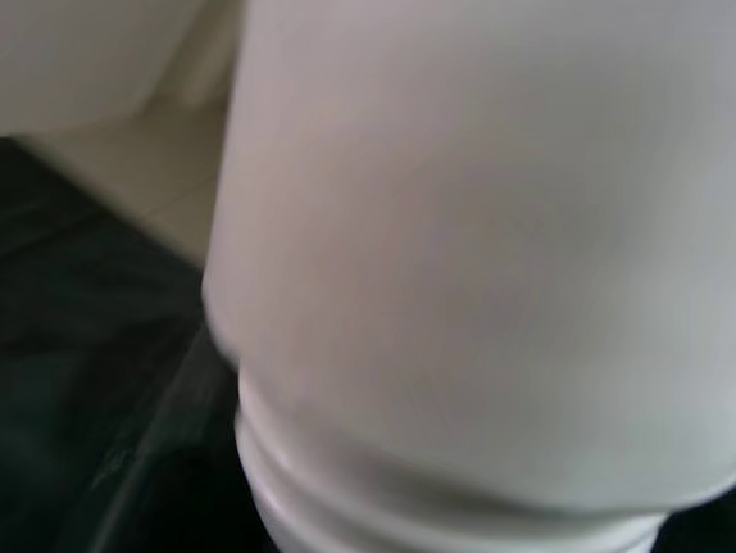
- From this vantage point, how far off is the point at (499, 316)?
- 9.1 cm
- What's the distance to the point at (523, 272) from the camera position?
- 8.9 cm
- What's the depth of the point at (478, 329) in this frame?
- 9.3 cm
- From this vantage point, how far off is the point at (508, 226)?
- 8.9 cm
